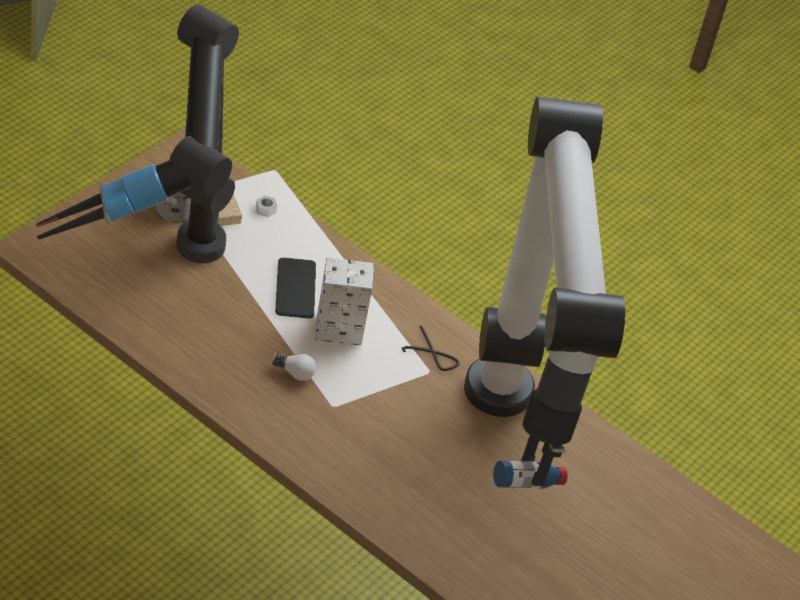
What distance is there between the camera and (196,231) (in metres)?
3.802

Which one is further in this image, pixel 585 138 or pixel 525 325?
pixel 525 325

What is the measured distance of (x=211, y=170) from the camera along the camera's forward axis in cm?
327.0

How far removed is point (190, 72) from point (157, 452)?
1274 millimetres

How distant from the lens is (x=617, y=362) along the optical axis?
4.825 metres

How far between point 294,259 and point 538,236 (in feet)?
2.142

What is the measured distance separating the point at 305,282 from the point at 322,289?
160mm

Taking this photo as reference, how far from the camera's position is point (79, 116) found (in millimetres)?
5170

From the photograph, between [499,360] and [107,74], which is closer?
[499,360]

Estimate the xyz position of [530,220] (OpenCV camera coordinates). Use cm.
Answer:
(22.4, -13.7, 338.1)

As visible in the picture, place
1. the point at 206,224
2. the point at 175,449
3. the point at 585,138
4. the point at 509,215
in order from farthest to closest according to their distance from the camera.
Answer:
the point at 509,215
the point at 175,449
the point at 206,224
the point at 585,138

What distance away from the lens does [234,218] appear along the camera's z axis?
12.837 ft

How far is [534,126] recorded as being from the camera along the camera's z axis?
3.268m

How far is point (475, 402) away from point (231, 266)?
56.4 cm

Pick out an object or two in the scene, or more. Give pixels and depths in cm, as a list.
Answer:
- nut (264, 203): 397.1 cm
- box (344, 301): 366.0 cm

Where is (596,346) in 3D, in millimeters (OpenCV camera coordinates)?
(304, 72, 3045)

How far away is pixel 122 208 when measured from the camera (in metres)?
3.277

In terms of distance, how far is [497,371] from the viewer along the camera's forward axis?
3622 mm
